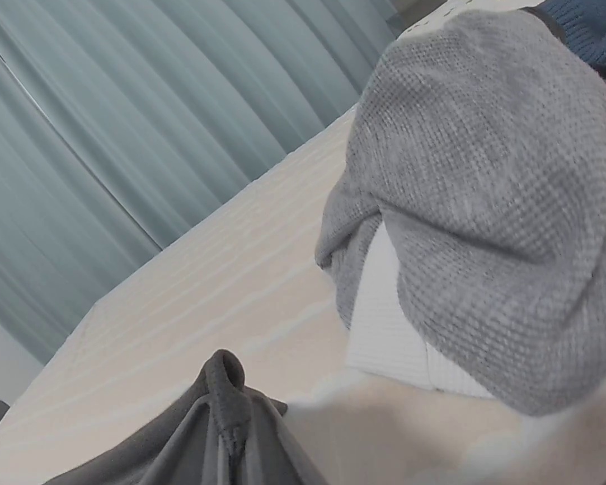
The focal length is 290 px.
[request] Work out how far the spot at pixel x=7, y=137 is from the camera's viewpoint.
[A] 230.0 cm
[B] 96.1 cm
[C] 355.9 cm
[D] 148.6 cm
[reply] B
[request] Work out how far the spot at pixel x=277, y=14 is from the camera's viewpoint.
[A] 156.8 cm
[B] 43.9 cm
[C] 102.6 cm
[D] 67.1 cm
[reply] C
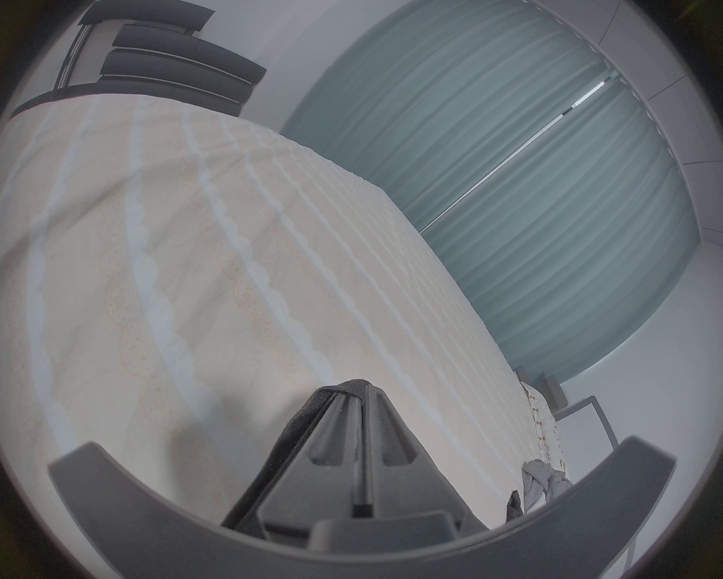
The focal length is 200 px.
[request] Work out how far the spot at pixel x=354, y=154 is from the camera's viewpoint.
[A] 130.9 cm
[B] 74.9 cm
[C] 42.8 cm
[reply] A
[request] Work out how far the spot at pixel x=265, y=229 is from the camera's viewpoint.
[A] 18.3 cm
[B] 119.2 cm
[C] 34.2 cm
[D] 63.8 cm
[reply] A
